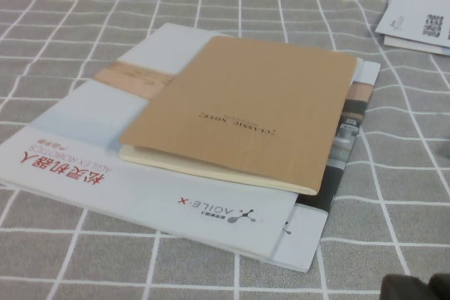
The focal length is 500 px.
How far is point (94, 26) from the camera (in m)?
0.541
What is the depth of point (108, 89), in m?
0.428
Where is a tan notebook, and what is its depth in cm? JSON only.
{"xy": [241, 112], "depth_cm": 38.4}
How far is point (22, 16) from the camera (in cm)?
55.6
